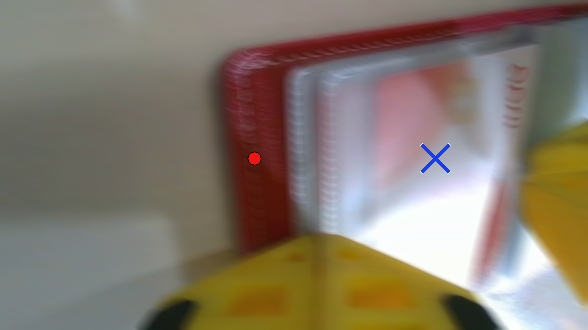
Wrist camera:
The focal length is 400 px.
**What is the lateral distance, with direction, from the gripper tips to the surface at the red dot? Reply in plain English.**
Roughly 0.5 inches left.

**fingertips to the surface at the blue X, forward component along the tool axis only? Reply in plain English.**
Roughly 0.6 inches.

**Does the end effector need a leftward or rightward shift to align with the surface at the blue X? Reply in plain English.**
It's right for the surface at the blue X.

